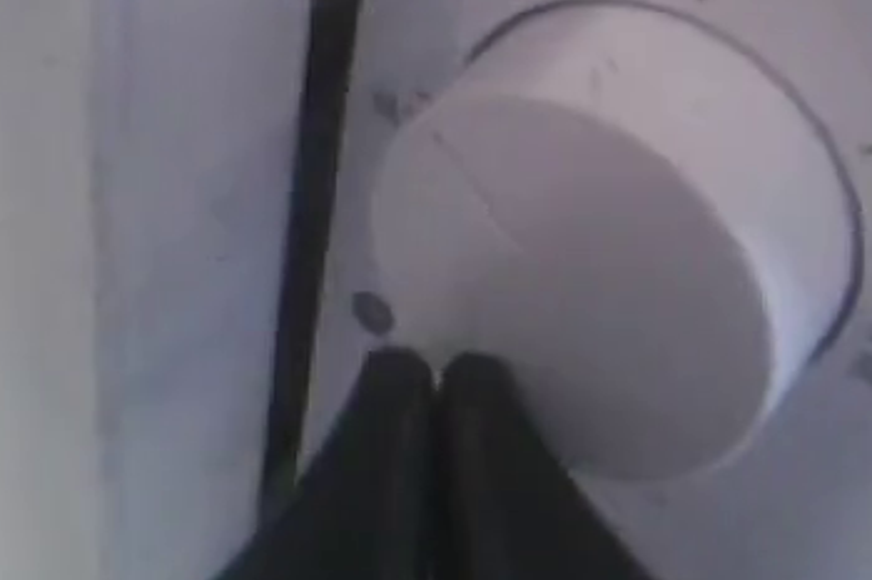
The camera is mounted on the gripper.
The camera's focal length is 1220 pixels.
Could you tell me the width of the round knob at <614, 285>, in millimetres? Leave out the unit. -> 37
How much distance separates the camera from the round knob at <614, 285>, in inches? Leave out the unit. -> 4
